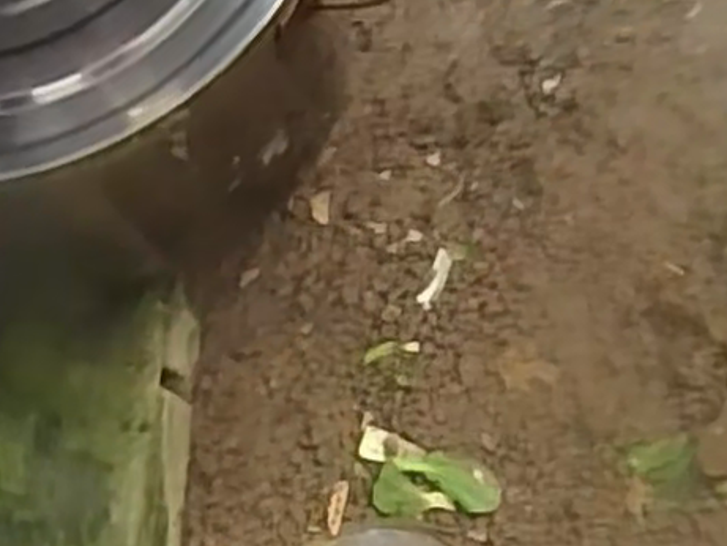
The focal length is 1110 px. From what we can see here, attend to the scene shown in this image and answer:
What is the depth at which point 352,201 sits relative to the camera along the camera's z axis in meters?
0.784

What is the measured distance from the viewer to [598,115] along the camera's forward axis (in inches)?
31.35

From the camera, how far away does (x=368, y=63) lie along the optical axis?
0.820m

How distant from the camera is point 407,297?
30.29 inches

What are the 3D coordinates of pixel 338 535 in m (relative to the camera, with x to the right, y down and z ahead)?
(-0.017, 0.173, 0.725)

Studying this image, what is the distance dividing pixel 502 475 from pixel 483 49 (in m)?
0.316

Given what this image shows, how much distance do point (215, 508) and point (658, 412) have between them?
12.03 inches

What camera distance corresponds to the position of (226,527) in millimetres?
726

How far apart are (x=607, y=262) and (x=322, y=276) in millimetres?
201

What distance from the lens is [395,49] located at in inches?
32.53

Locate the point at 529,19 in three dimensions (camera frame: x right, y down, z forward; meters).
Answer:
(0.126, -0.192, 0.840)

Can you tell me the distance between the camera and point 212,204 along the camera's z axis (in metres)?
0.626

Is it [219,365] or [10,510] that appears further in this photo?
[219,365]

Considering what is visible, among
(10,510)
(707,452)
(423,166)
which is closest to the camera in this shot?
(10,510)

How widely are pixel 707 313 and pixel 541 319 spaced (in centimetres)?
11.2

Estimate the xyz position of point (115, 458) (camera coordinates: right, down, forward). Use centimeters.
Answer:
(-14.3, 10.7, 64.2)

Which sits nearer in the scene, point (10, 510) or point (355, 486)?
point (10, 510)

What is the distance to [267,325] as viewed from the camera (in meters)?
0.762

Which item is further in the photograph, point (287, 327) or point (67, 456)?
point (287, 327)

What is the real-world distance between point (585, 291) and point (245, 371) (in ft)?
0.794

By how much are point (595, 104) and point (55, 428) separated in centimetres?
43.7

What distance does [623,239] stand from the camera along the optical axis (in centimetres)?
78.0

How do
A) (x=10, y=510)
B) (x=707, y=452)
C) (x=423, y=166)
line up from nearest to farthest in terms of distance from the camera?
(x=10, y=510) → (x=707, y=452) → (x=423, y=166)
